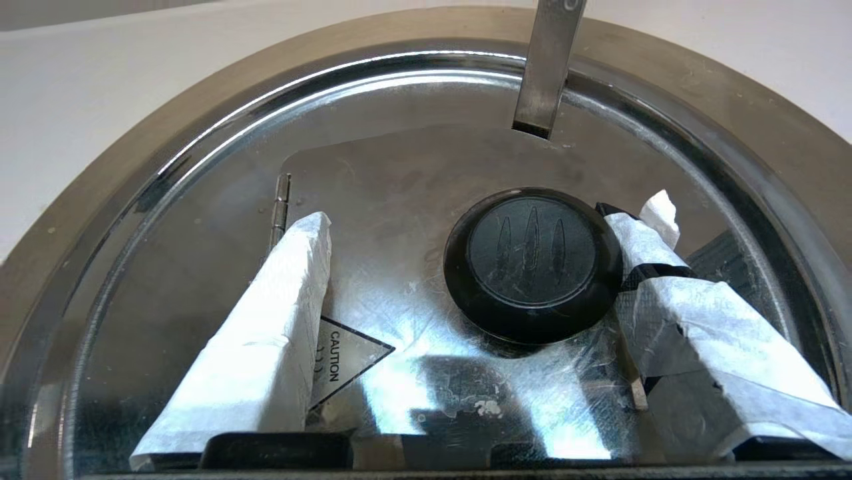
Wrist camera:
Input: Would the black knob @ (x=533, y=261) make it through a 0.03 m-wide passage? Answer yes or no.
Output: no
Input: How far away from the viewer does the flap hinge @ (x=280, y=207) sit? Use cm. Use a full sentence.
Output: The camera sees the flap hinge @ (x=280, y=207) at a depth of 14.8 cm.
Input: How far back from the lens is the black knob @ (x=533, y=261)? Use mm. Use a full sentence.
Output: The distance from the camera to the black knob @ (x=533, y=261) is 95 mm.
